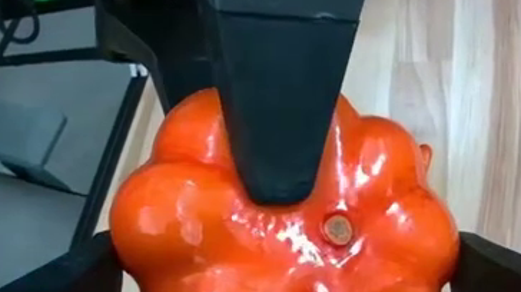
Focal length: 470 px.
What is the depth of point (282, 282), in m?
0.087
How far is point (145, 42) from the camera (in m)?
0.137
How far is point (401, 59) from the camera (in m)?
0.358
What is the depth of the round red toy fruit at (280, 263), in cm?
9.4
